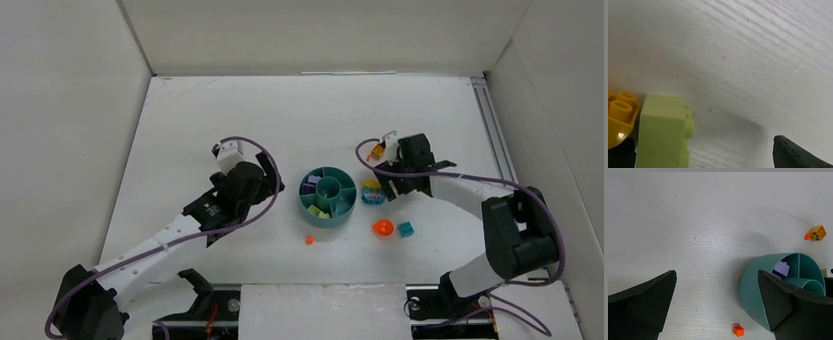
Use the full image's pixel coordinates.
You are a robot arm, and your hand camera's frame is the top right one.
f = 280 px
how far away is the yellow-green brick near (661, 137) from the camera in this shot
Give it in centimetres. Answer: About 12.1 centimetres.
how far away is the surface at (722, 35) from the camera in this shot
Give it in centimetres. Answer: About 14.4 centimetres.
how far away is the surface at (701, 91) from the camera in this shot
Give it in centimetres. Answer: About 14.9 centimetres.
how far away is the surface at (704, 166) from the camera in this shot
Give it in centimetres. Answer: About 15.9 centimetres.
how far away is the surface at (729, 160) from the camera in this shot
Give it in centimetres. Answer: About 16.1 centimetres.
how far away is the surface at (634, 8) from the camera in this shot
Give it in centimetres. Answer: About 13.4 centimetres.
